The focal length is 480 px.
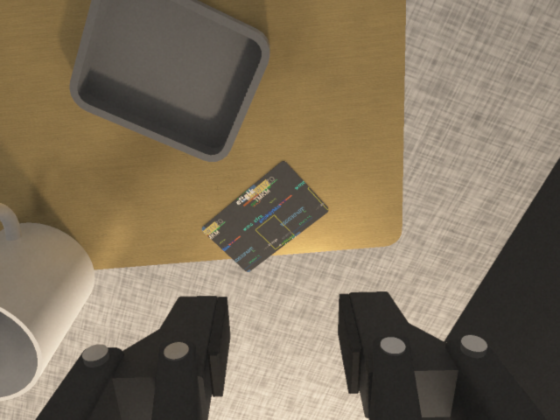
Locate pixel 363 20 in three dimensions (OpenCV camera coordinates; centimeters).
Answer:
(5.4, -12.1, 30.7)

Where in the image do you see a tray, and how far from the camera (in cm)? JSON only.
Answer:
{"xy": [170, 72], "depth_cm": 31.8}

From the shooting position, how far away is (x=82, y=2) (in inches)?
11.92

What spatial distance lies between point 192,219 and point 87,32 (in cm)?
14.7

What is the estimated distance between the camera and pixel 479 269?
1.271 feet

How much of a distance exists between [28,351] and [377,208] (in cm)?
28.4

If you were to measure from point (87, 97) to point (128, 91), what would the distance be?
0.087 ft

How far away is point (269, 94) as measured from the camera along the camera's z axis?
1.075 feet

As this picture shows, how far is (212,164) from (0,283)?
0.515 feet

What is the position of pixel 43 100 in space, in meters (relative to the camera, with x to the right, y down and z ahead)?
(-0.163, -0.075, 0.329)

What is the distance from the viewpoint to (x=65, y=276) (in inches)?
13.61

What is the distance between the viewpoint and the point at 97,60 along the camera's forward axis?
12.40 inches

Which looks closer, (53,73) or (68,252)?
(53,73)

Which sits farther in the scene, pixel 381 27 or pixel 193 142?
pixel 193 142

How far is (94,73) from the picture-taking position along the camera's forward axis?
31.9 cm

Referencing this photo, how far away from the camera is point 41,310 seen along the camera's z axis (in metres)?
0.311

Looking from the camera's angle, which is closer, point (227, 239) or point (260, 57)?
point (260, 57)

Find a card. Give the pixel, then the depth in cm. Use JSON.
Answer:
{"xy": [265, 217], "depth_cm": 36.7}

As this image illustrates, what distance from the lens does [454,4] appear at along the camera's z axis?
0.303 metres
